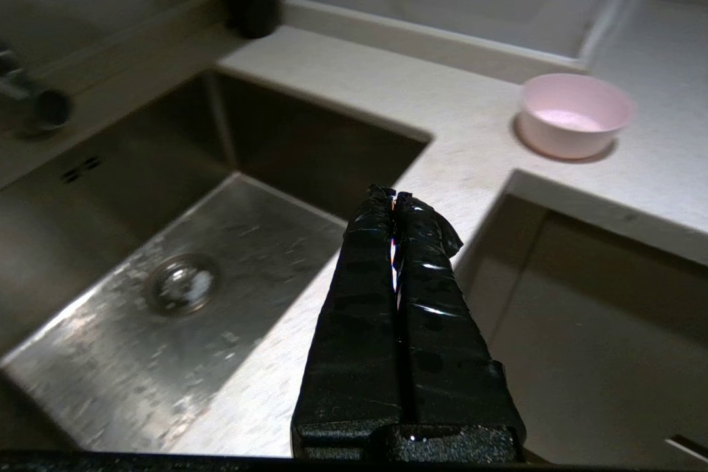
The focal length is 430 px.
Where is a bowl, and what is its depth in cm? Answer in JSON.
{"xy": [575, 113], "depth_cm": 53.6}
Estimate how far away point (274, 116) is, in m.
0.656
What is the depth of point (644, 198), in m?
0.440
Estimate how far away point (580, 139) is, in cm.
45.1
